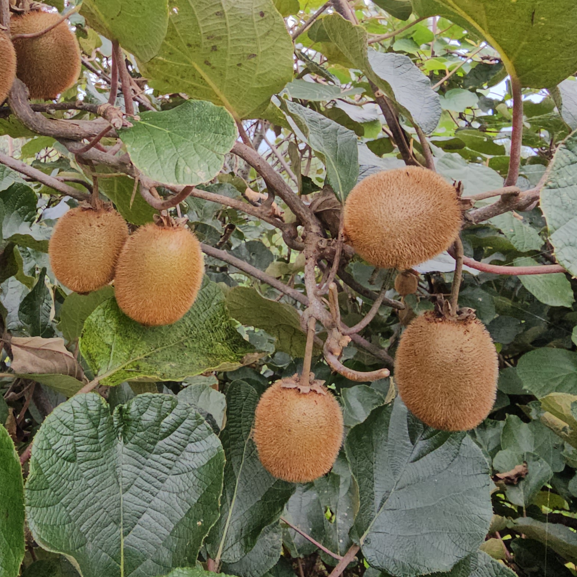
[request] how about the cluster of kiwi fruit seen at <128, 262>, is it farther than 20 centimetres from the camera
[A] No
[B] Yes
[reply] B
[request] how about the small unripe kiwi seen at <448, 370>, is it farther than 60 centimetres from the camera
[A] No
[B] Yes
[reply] A
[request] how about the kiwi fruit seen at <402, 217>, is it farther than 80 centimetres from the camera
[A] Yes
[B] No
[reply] B
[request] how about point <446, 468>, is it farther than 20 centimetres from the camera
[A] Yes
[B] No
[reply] A
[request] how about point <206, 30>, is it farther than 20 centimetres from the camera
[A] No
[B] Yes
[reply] B
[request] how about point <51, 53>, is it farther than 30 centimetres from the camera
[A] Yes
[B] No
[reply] A
